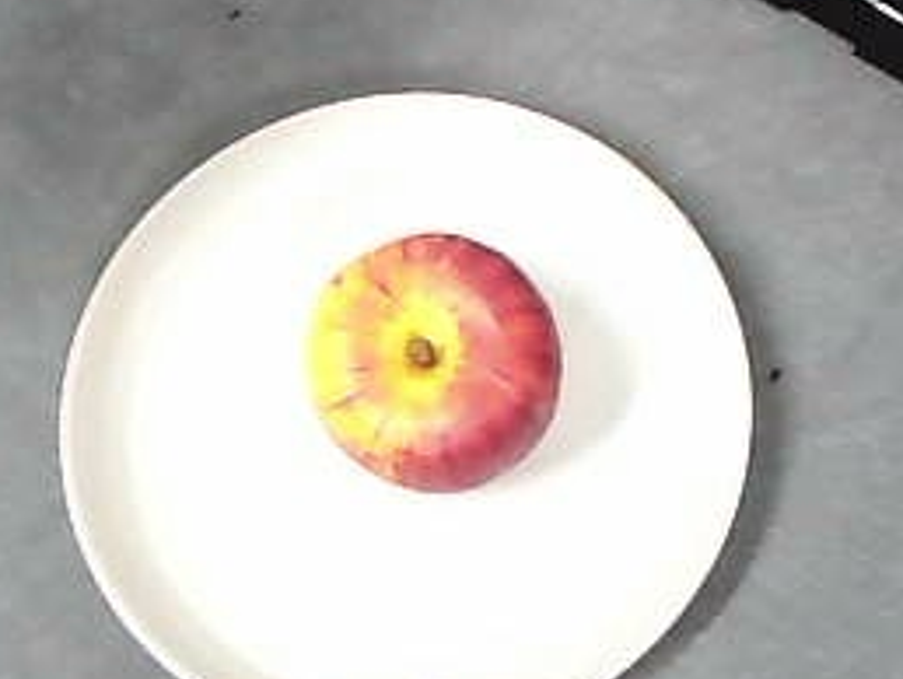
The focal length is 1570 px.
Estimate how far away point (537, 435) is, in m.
0.43
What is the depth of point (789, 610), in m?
0.45
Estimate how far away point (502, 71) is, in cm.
51.5
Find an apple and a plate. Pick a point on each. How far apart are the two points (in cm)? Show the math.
Apple: pixel (428, 334), depth ~ 42.3 cm
Plate: pixel (306, 589), depth ~ 45.5 cm
Gap across the image ~ 8.0 cm
Depth gap = 45.5 - 42.3 = 3.2 cm
Total distance = sqrt(gap across the image**2 + depth gap**2) = sqrt(8.0**2 + 3.2**2) = 8.6 cm
